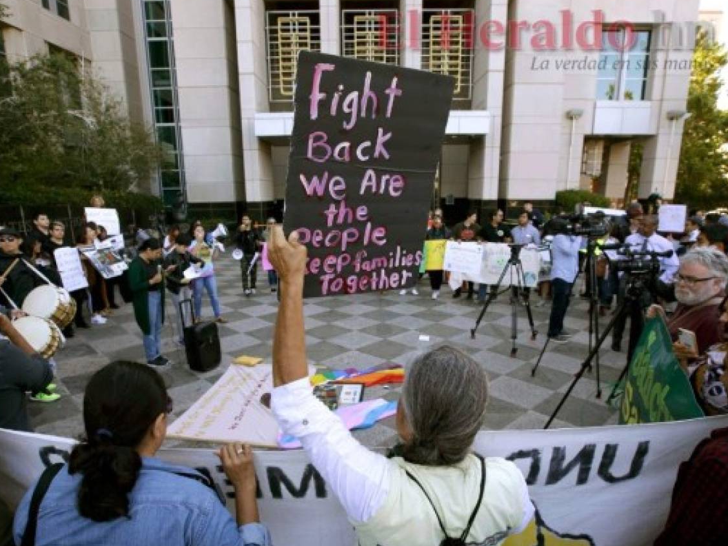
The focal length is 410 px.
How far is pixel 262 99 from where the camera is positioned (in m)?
17.9

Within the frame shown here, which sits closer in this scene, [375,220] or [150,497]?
[150,497]

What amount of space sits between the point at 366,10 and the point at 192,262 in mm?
15896

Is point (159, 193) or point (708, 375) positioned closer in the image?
point (708, 375)

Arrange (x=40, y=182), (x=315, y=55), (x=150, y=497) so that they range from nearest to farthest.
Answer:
(x=150, y=497) → (x=315, y=55) → (x=40, y=182)

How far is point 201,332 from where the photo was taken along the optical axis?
17.4ft

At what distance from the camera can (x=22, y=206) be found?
9.71 meters

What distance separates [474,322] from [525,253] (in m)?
1.87

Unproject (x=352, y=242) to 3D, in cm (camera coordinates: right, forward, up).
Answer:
(-6, 228, 17)

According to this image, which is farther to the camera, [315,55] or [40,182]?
[40,182]

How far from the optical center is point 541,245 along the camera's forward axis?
8.71m

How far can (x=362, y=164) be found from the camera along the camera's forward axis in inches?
85.7

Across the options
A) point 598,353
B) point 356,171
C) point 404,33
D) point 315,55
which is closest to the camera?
point 315,55

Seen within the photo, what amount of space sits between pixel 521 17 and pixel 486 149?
220 inches

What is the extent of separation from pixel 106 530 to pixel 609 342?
22.5 feet

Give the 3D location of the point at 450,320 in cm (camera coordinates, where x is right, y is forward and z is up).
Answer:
(157, 756, -86)

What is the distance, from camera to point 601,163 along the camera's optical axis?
968 inches

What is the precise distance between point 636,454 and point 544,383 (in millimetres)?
3256

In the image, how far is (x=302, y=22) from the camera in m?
18.9

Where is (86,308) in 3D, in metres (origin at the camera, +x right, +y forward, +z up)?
(-5.48, 8.15, -0.69)

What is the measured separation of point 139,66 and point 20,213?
644 inches

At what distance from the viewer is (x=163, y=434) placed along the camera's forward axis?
1303 mm

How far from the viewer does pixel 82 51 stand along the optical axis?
19.7 metres
